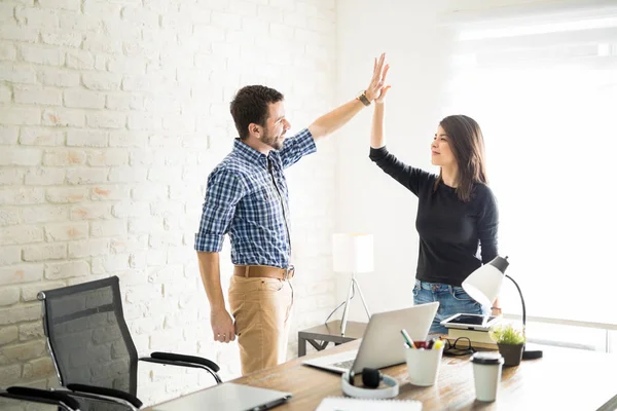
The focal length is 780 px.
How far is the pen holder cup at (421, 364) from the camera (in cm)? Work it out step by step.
Edges: (423, 348), (423, 386)
Physical size across the view ≈ 11.0 cm
Apparent size = 386 - 348 = 38 px
Distance = focal length × physical size / apparent size = 780 × 11.0 / 38 = 225.8 cm
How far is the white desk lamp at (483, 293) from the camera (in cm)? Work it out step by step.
Edges: (494, 257), (536, 359)
Physical size across the view ≈ 34.9 cm
Apparent size = √((536 - 494)² + (359 - 257)²) = 110 px
Distance = focal length × physical size / apparent size = 780 × 34.9 / 110 = 247.5 cm
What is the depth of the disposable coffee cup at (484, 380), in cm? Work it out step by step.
Edges: (486, 352), (486, 402)
Physical size across the view ≈ 13.8 cm
Apparent size = 402 - 352 = 50 px
Distance = focal length × physical size / apparent size = 780 × 13.8 / 50 = 215.3 cm
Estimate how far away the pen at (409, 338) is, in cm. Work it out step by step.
Edges: (401, 329), (414, 348)
Physical size across the view ≈ 6.9 cm
Apparent size = √((414 - 401)² + (348 - 329)²) = 23 px
Distance = focal length × physical size / apparent size = 780 × 6.9 / 23 = 234.0 cm
